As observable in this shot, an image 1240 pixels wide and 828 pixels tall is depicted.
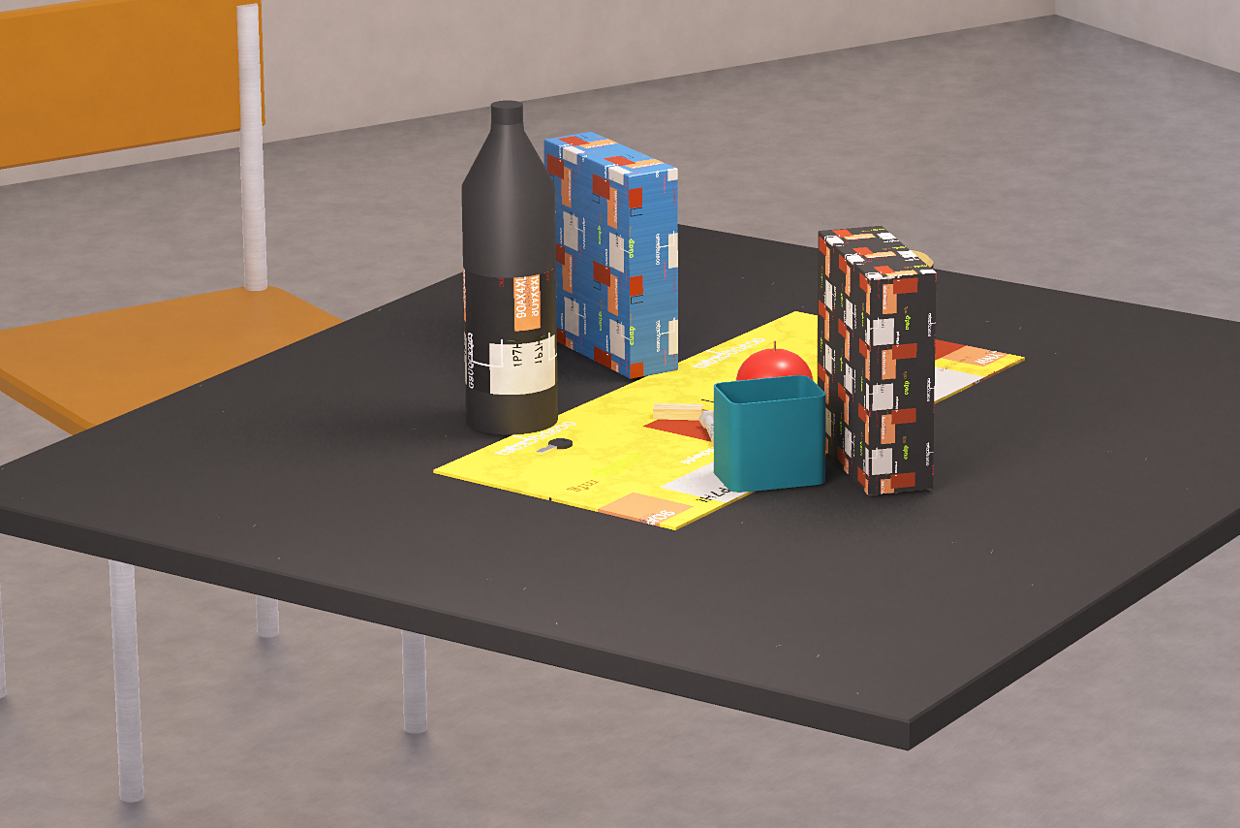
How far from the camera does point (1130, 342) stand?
454.9cm

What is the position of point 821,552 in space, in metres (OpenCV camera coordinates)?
(0.177, 0.122, 3.977)

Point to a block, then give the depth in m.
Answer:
[677,411], 4.316 m

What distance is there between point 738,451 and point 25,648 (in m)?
1.844

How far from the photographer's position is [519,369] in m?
4.260

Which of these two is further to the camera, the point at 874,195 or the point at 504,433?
the point at 874,195

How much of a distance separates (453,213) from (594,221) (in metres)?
3.170

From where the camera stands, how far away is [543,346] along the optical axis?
4.266 metres

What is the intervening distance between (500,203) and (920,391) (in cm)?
43.8

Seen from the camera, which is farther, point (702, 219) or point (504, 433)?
point (702, 219)

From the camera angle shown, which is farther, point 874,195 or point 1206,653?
point 874,195

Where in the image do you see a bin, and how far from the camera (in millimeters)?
(769,433), 4109 millimeters

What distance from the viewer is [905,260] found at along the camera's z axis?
4.092 meters

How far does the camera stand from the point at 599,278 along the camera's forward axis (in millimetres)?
4457

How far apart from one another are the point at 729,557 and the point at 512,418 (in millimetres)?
387

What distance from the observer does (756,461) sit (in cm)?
411.4

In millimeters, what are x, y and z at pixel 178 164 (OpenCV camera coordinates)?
(-773, -437, 7915)

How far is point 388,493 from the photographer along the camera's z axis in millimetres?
4134

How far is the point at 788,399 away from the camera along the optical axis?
410.4 cm
